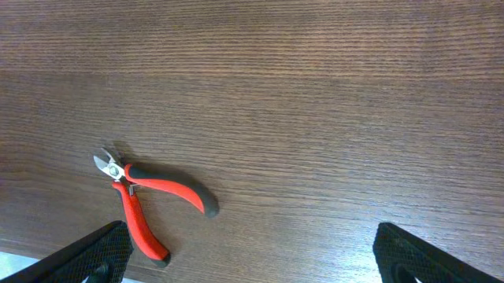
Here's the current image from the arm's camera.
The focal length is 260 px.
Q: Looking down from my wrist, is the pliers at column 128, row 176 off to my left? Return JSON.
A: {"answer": true}
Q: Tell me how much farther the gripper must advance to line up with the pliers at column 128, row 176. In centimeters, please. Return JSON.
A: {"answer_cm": 10.1}
